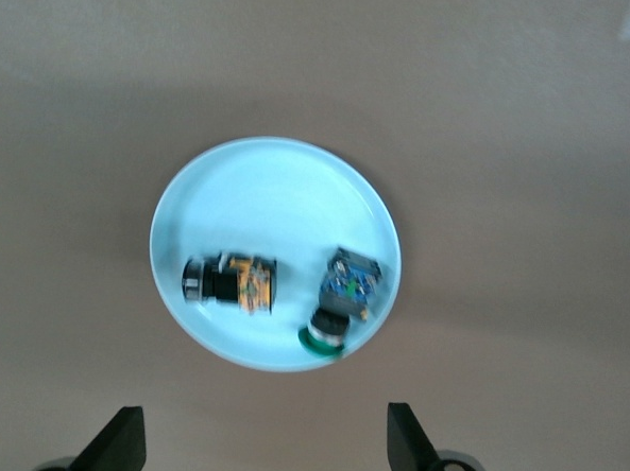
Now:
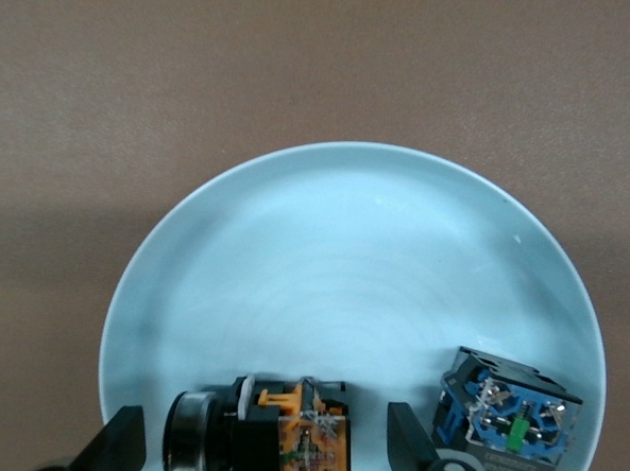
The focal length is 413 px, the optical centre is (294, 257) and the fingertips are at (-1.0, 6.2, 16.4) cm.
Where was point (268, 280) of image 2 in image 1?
[239, 201]
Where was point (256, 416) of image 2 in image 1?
[227, 272]
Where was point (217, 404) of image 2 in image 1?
[208, 265]
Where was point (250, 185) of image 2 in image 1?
[232, 152]
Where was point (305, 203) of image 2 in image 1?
[261, 164]
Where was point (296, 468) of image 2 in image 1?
[246, 296]
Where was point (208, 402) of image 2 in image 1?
[204, 264]
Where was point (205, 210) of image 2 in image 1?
[207, 164]
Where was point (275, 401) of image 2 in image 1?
[238, 264]
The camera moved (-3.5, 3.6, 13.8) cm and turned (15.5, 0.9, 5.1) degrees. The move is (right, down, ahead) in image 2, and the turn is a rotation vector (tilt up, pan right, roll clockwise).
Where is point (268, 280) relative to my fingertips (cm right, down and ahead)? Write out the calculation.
Same point in image 1: (239, 201)
Lens distortion: small
Corrected for the turn = (239, 201) rotated by (-15.5, -0.9, -5.1) degrees = (232, 319)
Shift in y = 319 - 280 = 39 px
Pixels from centre = 319 - 257 = 62 px
Depth = (focal length * move down - pixels from centre * move ahead) / shift = (413 * 3.6 - 62 * 13.8) / 39 = (1486.8 - 855.6) / 39 = 631.2 / 39 = 16.2 cm
Right of the camera = (x - centre x) * depth / focal length = (268 - 294) * 16.2 / 413 = -1.0 cm
Down from the camera = (y - centre y) * depth / focal length = (280 - 257) * 16.2 / 413 = 0.9 cm
Offset = (right, down, depth) - fingertips = (-1.0, 0.9, 16.2) - (-1.0, 6.2, 16.4) = (0.0, -5.3, -0.2) cm
Between the fingers? no
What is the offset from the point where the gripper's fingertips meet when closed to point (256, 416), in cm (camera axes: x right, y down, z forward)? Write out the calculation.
Same point in image 1: (227, 272)
Lens distortion: small
Corrected for the turn = (227, 272) rotated by (-15.5, -0.9, -5.1) degrees = (224, 395)
Shift in x = 224 - 256 = -32 px
Pixels from centre = 224 - 294 = -70 px
Depth = (focal length * move right - pixels from centre * move ahead) / shift = (413 * (-3.5) - (-70) * 13.8) / (-32) = (-1445.5 - (-966)) / (-32) = -479.5 / (-32) = 15.0 cm
Right of the camera = (x - centre x) * depth / focal length = (256 - 294) * 15.0 / 413 = -1.4 cm
Down from the camera = (y - centre y) * depth / focal length = (416 - 257) * 15.0 / 413 = 5.8 cm
Offset = (right, down, depth) - fingertips = (-1.4, 5.8, 15.0) - (-1.0, 6.2, 16.4) = (-0.4, -0.4, -1.4) cm
Between the fingers? yes
